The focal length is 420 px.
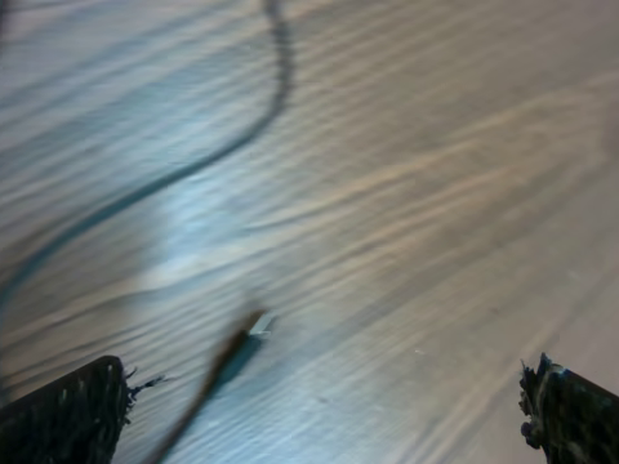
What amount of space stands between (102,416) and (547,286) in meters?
0.31

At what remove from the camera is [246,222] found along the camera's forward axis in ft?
0.72

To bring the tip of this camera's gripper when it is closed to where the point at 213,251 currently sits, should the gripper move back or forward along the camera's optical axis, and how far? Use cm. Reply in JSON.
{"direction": "forward", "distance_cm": 11.8}

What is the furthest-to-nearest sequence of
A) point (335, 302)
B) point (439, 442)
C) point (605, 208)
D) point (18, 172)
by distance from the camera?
point (605, 208)
point (439, 442)
point (335, 302)
point (18, 172)

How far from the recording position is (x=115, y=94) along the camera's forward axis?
19.6cm

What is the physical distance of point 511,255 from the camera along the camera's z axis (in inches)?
11.48

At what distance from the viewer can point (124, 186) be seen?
0.20 meters

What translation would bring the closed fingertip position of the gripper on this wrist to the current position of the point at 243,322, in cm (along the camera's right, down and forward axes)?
(-3.9, 1.3, 12.4)

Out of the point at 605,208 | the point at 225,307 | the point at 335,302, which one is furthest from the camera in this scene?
the point at 605,208

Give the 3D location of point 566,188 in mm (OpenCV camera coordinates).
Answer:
(201, -34, 315)

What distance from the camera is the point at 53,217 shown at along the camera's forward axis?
0.19m

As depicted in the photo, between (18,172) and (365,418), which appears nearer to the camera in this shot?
(18,172)

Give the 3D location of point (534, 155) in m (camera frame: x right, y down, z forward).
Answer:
(0.167, -0.057, 0.301)

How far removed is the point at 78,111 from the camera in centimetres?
19.1

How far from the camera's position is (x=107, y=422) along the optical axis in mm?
91

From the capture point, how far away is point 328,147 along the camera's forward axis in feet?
0.78

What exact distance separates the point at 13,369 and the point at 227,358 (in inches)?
3.53

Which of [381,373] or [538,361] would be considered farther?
[538,361]

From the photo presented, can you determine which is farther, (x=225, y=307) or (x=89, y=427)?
(x=225, y=307)

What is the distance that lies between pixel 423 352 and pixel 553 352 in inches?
4.94

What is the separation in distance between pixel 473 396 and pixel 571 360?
10.4 centimetres

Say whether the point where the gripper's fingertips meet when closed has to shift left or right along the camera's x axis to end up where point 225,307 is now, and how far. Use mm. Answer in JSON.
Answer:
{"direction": "left", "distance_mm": 47}

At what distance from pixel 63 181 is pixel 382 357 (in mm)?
191

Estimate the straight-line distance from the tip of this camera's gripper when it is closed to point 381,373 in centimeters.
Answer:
16.8

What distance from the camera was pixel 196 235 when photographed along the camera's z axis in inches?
8.27

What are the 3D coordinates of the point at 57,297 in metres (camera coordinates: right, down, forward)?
(-0.109, 0.028, 0.188)

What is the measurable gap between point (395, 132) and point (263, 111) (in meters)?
0.08
